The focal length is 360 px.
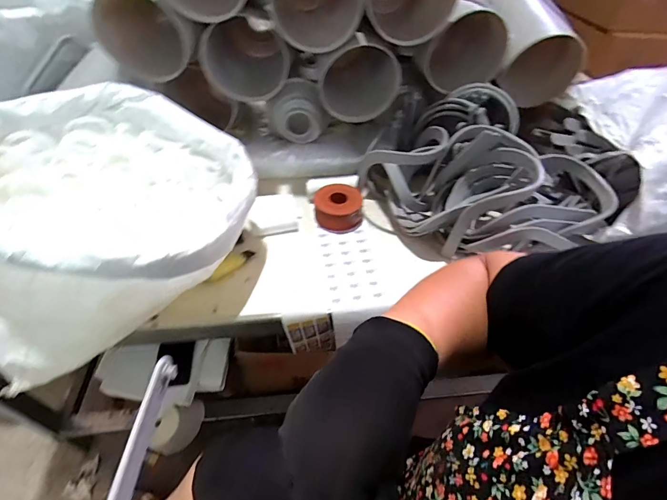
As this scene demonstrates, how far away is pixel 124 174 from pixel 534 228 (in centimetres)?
66.5

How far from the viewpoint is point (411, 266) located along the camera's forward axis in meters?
0.664

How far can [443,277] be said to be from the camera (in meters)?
0.344

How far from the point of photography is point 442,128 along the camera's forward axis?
71.1 cm

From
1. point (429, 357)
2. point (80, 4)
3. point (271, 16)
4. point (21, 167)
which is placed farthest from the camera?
point (80, 4)

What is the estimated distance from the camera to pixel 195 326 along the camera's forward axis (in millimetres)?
596

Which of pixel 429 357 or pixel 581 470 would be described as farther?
pixel 429 357

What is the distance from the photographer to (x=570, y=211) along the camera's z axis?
22.31 inches

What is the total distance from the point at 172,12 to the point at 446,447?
0.735m

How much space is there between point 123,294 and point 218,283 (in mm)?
165

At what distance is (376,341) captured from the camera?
0.255 metres

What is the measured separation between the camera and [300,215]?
0.777 m

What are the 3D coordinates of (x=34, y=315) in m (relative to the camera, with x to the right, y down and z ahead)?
(-0.380, 0.084, 0.460)

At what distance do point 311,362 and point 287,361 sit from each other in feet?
0.190

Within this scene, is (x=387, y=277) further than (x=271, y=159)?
No

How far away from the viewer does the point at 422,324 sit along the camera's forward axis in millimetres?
276

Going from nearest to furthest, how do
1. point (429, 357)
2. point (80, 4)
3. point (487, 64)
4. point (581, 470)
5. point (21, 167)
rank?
1. point (581, 470)
2. point (429, 357)
3. point (21, 167)
4. point (80, 4)
5. point (487, 64)

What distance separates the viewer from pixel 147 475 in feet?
2.685

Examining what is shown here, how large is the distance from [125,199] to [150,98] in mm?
176

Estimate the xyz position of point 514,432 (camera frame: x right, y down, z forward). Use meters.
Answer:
(0.112, 0.112, 0.223)

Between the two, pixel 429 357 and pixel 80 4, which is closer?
pixel 429 357

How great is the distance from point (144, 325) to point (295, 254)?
0.913ft

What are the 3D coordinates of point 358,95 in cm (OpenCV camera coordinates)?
(6.2, -39.1, 91.2)
